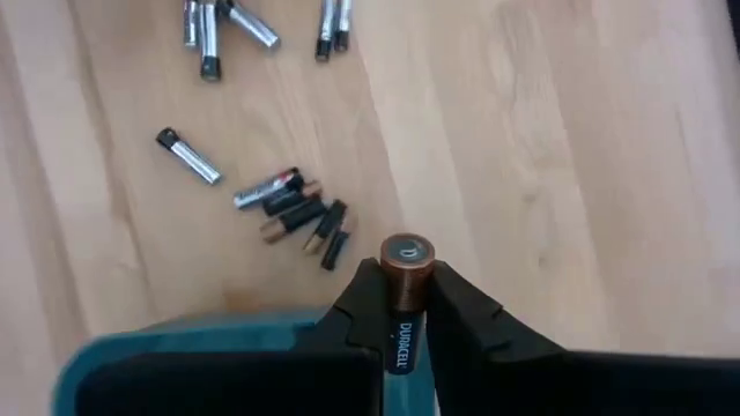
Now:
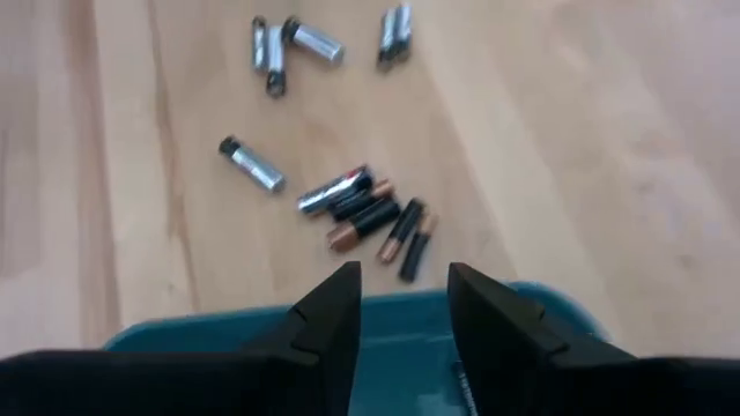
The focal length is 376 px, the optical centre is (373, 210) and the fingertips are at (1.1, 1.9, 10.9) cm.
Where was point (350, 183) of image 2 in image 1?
[283, 184]
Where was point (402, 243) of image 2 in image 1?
[325, 239]
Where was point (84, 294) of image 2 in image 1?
[39, 273]
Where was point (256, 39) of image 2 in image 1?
[188, 12]
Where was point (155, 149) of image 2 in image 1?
[85, 123]
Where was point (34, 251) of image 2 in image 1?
out of view
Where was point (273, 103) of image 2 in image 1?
[208, 88]
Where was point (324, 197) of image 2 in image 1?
[259, 197]
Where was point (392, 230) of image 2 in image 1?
[317, 227]
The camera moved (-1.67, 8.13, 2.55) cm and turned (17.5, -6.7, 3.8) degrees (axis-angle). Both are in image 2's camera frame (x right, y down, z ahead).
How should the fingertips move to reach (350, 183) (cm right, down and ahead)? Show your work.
In image 1: (283, 184)
Lens distortion: small
Without the rotation = (283, 184) rotated by (-17.5, 6.7, -3.8) degrees = (329, 305)
Disparity in y = 305 − 183 = 122 px
Pixels from centre = 305 − 210 = 95 px
Depth = (focal length × move down − pixels from centre × move ahead) / disparity = (376 × 8.13 − 95 × 2.55) / 122 = (3056.88 − 242.25) / 122 = 2814.63 / 122 = 23.1 cm
Right of the camera = (x − centre x) × depth / focal length = (350 − 373) × 23.1 / 376 = -1.4 cm
Down from the camera = (y − centre y) × depth / focal length = (183 − 210) × 23.1 / 376 = -1.7 cm
From the fingertips = (right, down, depth) − fingertips = (-1.4, -1.7, 23.1) − (1.1, 1.9, 10.9) = (-2.5, -3.6, 12.2) cm
Between the fingers? no
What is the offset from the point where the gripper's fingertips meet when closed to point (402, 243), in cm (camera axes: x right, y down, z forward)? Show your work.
In image 1: (325, 239)
Lens distortion: small
Without the rotation = (325, 239) rotated by (-17.5, 6.7, -3.8) degrees = (374, 362)
Disparity in y = 362 − 243 = 119 px
Pixels from centre = 362 − 210 = 152 px
Depth = (focal length × move down − pixels from centre × move ahead) / disparity = (376 × 8.13 − 152 × 2.55) / 119 = (3056.88 − 387.6) / 119 = 2669.28 / 119 = 22.4 cm
Right of the camera = (x − centre x) × depth / focal length = (402 − 373) × 22.4 / 376 = 1.7 cm
Down from the camera = (y − centre y) × depth / focal length = (243 − 210) × 22.4 / 376 = 2.0 cm
From the fingertips = (right, down, depth) − fingertips = (1.7, 2.0, 22.4) − (1.1, 1.9, 10.9) = (0.6, 0.1, 11.5) cm
Between the fingers? no
